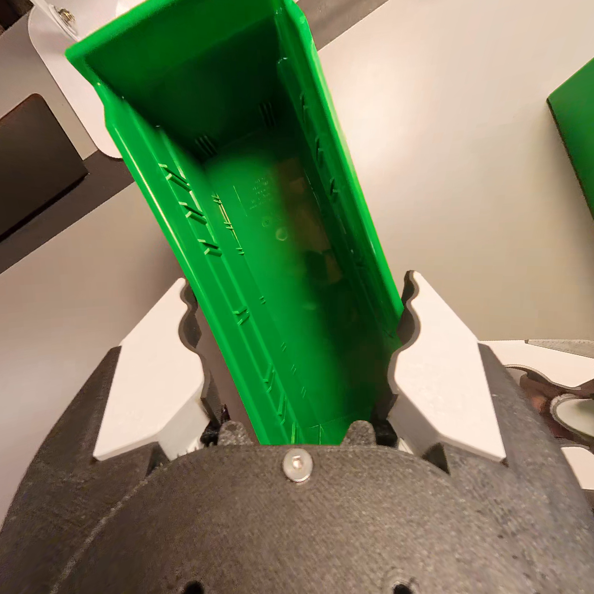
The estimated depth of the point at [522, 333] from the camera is 27cm.
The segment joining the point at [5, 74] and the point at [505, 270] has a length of 57cm.
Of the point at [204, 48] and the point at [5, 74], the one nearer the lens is the point at [204, 48].
